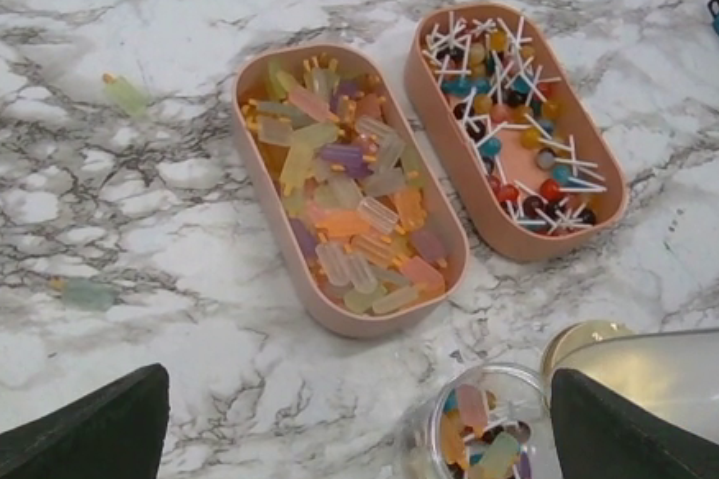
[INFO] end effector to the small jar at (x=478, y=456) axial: 8.5 centimeters
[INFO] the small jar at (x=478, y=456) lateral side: right
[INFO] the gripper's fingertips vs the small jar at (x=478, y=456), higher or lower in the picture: higher
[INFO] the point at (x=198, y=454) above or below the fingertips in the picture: below
